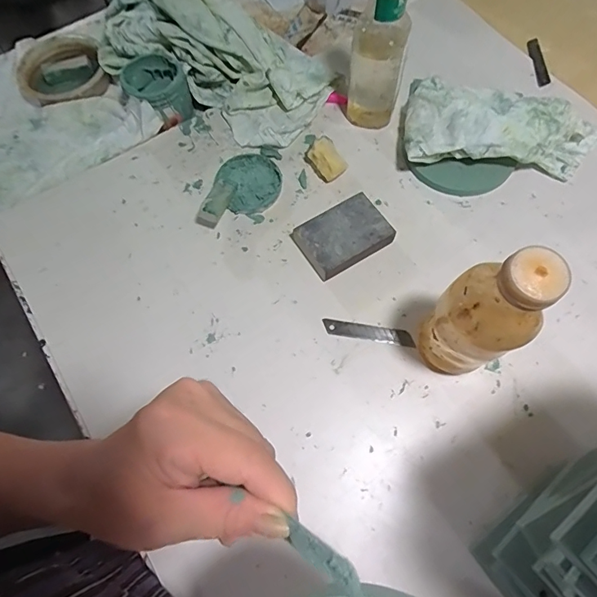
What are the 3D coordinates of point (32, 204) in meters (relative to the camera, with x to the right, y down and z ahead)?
(-0.336, -0.119, 0.549)

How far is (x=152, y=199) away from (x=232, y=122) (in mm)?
151

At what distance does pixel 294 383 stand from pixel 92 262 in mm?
288

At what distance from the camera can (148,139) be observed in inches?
22.71

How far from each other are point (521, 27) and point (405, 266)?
0.445 metres

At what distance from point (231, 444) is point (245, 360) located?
28.5 centimetres

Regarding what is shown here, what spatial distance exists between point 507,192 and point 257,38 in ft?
1.238

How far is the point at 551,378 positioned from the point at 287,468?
0.951ft

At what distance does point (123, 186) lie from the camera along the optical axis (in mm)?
552

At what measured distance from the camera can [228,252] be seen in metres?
0.524

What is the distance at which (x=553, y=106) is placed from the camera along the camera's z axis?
0.510 m

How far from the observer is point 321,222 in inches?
19.96

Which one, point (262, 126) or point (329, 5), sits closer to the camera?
point (262, 126)

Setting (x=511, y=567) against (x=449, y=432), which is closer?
(x=511, y=567)

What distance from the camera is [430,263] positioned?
0.512 m

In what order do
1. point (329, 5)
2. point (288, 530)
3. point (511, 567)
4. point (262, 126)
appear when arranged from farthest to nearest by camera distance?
point (329, 5), point (262, 126), point (511, 567), point (288, 530)

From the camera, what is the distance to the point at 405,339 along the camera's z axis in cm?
47.8

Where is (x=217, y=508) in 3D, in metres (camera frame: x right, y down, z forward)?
(-0.036, 0.093, 0.193)

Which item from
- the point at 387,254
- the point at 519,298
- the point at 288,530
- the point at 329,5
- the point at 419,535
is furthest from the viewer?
the point at 329,5

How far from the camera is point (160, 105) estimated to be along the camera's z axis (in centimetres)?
55.9

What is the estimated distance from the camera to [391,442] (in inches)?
17.30

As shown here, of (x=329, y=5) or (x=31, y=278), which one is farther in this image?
(x=329, y=5)

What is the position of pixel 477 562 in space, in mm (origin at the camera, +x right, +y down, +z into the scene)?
(163, 240, 395)
